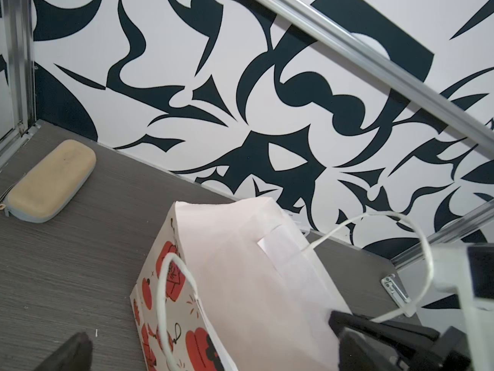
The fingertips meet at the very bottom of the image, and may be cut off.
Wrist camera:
Q: Tell me which way, left or right, the TCP should go for the beige oblong case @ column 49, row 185.
a) left b) right
A: a) left
Q: Compute the depth of the beige oblong case in camera coordinates.
a) 0.251 meters b) 0.145 meters c) 0.083 meters d) 0.437 meters
A: d) 0.437 meters
